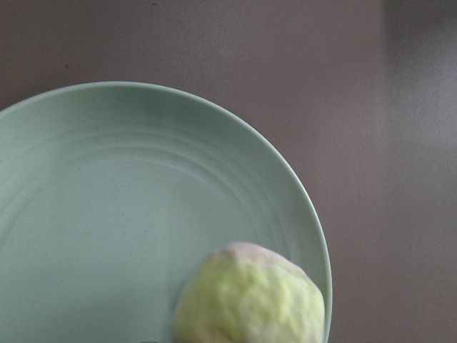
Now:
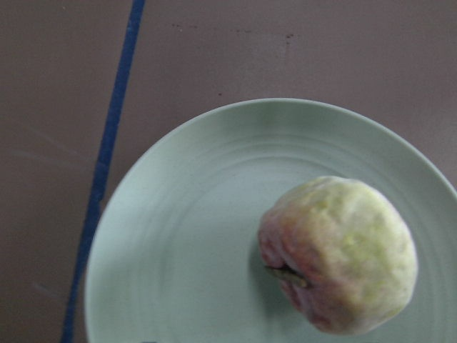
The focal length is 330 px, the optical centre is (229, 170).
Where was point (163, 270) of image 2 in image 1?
out of view
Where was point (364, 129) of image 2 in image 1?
[224, 121]
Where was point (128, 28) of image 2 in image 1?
out of view
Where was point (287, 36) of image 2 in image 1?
out of view
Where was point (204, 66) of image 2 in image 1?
[45, 28]
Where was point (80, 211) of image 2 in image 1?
out of view
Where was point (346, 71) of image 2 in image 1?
[220, 44]
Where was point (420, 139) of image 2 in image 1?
[290, 127]
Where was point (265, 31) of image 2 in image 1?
out of view
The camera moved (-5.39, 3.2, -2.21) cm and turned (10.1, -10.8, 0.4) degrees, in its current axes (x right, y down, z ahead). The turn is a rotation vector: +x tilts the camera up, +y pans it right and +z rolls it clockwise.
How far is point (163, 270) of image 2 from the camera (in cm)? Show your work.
Match in image 1: out of view, so can't triangulate
Depth ≈ 20.6 cm
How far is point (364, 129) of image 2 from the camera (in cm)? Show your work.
Match in image 1: (224, 121)
Lens distortion: small
Corrected for the turn = (224, 121) rotated by (-10.1, 10.8, -0.4) degrees = (287, 179)
Parallax in x = 287 - 364 = -77 px
Pixels from centre = 287 - 229 = 58 px
Depth = (focal length * move right - pixels from centre * move ahead) / parallax = (330 * (-5.39) - 58 * (-2.21)) / (-77) = (-1778.7 - (-128.18)) / (-77) = -1650.52 / (-77) = 21.4 cm
